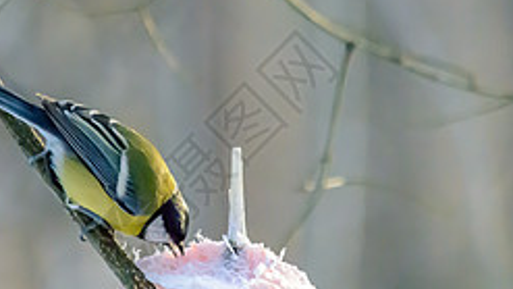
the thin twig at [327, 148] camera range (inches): 26.0
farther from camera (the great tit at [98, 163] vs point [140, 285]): great tit at [98, 163]
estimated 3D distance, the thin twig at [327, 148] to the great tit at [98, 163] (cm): 13.2
